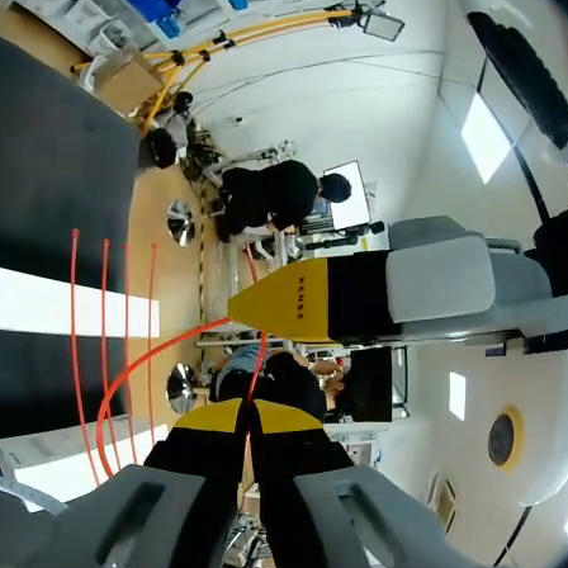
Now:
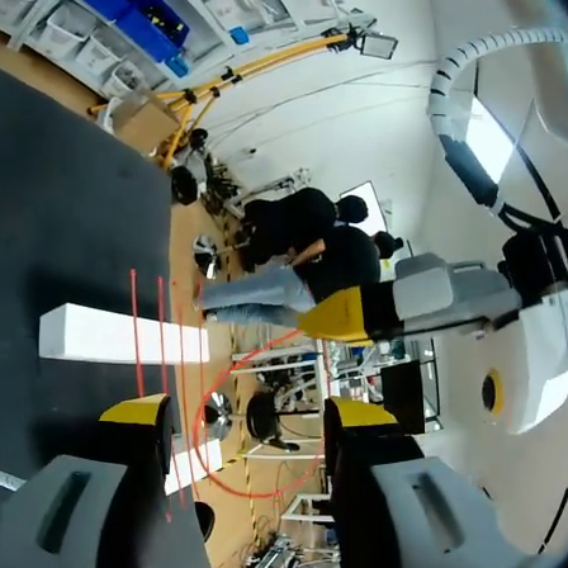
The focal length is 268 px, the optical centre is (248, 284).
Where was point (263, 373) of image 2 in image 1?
[230, 346]
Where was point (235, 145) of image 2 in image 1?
[220, 112]
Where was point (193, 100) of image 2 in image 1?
[181, 62]
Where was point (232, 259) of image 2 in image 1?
[207, 227]
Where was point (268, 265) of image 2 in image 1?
[243, 236]
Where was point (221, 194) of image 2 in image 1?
[201, 161]
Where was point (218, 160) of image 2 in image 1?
[202, 126]
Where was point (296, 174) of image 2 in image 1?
[280, 146]
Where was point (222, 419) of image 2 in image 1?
[186, 392]
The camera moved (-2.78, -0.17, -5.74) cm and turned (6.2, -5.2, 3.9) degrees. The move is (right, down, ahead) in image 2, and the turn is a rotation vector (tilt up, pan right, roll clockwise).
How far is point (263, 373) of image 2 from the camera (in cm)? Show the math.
Same point in image 1: (230, 346)
Lens distortion: small
Corrected for the turn = (230, 346) rotated by (-6.2, 5.2, -3.9) degrees = (260, 378)
Disparity in y = 378 - 373 = 5 px, too small to triangulate
Estimated depth ≈ 252.6 cm
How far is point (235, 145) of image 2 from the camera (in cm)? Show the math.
Same point in image 1: (220, 112)
Lens distortion: too large to triangulate
Estimated depth ≈ 252.7 cm
